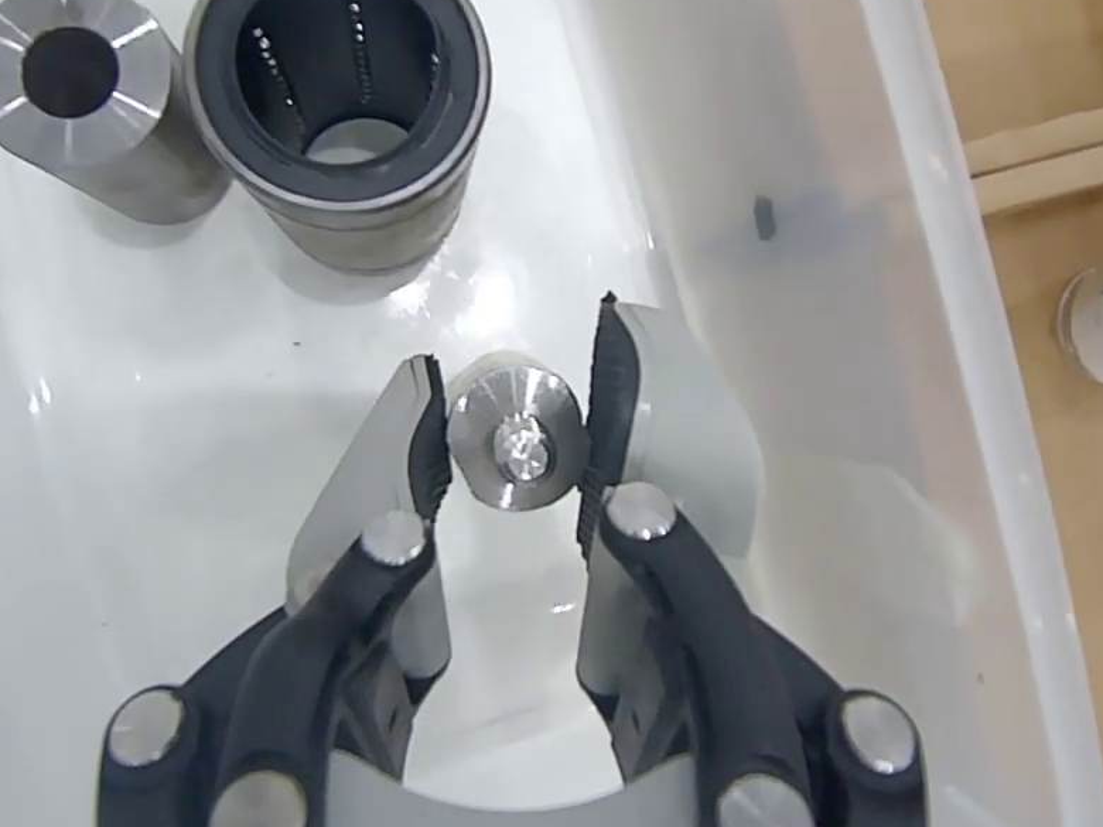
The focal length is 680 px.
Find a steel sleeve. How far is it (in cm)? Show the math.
Pixel: (75, 99)
Edges: (62, 180), (152, 15)
Size in pixels = sqrt((152 - 62)**2 + (180 - 15)**2) = 188 px
Real size ~ 3.7 cm
Distance = focal length * real size / size in pixels = 680 * 3.7 / 188 = 13.4 cm
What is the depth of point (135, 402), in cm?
17.8
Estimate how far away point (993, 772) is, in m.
0.120
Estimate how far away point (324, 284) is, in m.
0.185
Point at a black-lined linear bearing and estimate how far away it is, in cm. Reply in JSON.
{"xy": [338, 94], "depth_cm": 16.5}
